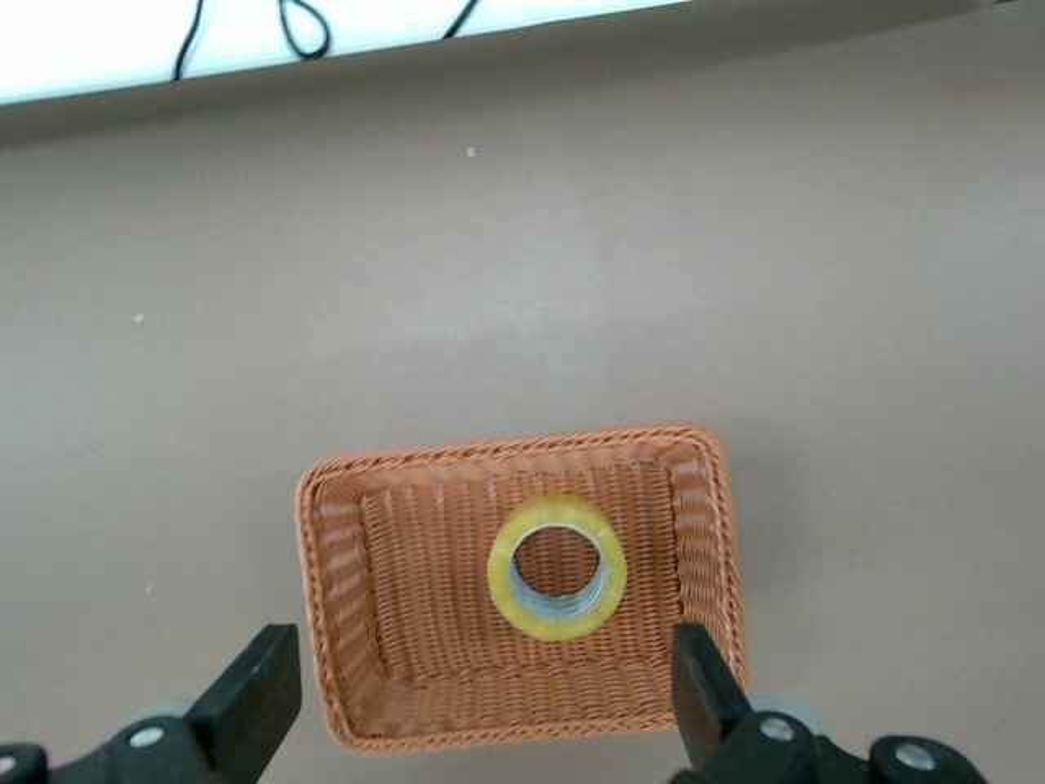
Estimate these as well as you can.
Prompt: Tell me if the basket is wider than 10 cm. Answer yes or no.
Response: Yes.

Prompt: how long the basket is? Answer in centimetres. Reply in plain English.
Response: Estimated 34.5 cm.

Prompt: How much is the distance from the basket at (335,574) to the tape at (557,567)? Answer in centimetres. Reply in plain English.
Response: Approximately 19.0 cm.

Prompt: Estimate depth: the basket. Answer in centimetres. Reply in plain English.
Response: Around 52.6 cm.

